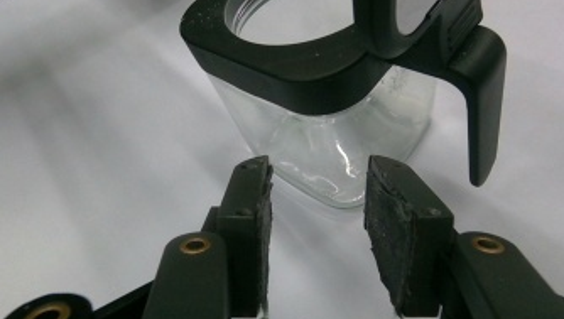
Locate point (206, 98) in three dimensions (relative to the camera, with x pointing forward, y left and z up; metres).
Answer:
(0.226, 0.046, 0.037)

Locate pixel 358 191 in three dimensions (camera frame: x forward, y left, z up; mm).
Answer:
(163, -34, -14)

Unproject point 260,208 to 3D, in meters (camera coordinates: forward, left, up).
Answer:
(0.078, 0.004, -0.010)

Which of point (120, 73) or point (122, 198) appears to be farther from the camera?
point (120, 73)

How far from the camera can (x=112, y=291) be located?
169 millimetres

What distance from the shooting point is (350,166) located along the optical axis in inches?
6.73

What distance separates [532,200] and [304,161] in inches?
3.79

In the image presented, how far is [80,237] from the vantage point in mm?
192

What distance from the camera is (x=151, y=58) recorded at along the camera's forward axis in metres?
0.267

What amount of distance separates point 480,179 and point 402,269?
6.6 centimetres

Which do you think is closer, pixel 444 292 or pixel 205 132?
pixel 444 292

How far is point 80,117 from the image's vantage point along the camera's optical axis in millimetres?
250

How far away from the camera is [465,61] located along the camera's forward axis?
0.092 metres

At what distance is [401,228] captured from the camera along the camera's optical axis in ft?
0.251

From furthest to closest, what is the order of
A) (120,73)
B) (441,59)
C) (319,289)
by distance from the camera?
(120,73) → (319,289) → (441,59)

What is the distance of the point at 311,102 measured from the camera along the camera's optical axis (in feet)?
0.326

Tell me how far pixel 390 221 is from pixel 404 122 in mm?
101

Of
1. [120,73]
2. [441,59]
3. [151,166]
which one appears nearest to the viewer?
[441,59]

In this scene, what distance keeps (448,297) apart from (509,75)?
0.148 meters

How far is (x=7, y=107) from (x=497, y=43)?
32.4 cm

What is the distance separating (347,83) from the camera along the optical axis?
0.095 meters

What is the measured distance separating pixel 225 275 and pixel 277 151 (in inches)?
4.97

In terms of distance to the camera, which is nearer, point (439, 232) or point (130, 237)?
point (439, 232)
